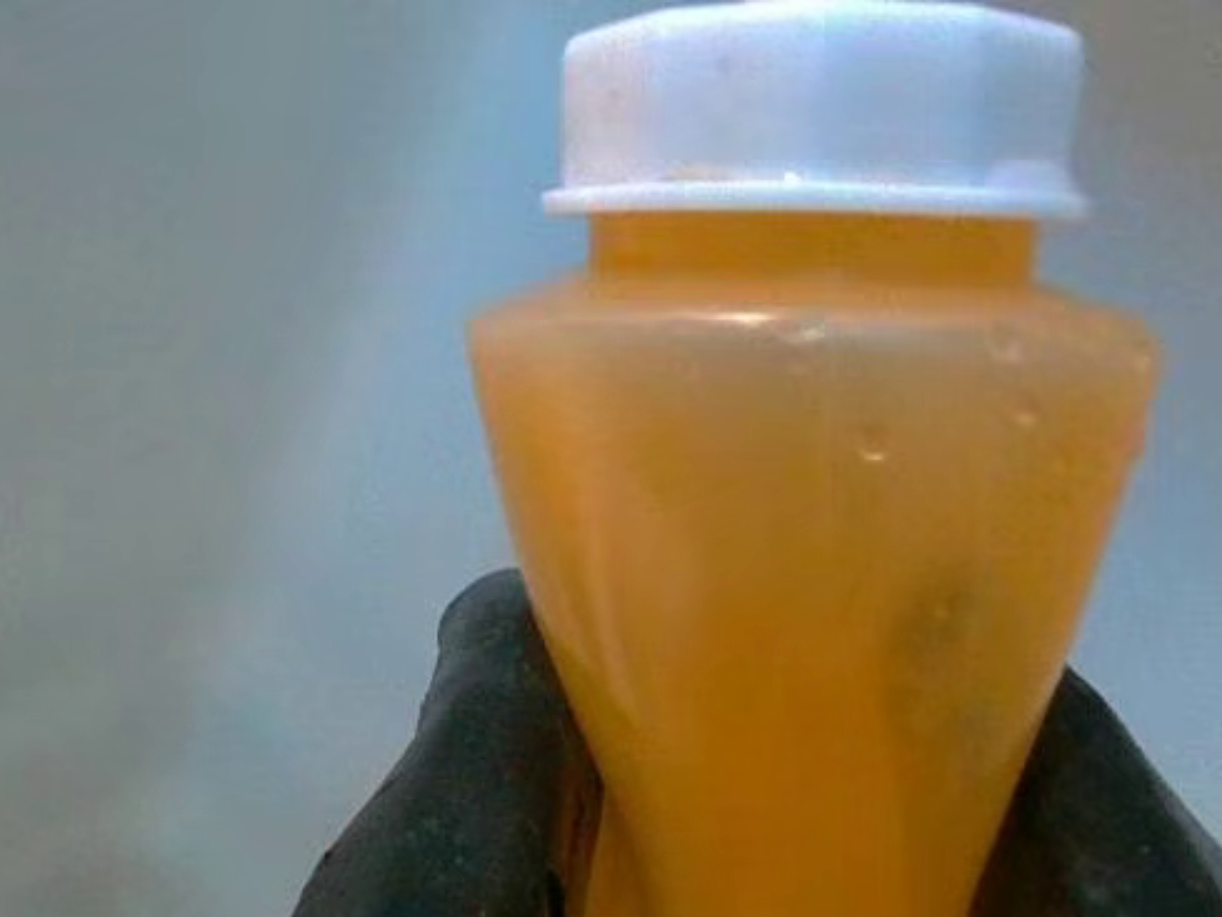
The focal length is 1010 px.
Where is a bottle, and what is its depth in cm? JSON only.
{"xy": [818, 451], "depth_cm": 5.5}
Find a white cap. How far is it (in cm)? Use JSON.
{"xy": [760, 106], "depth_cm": 5.7}
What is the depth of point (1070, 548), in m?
0.063
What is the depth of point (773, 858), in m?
0.064
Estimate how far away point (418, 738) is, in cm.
6.6
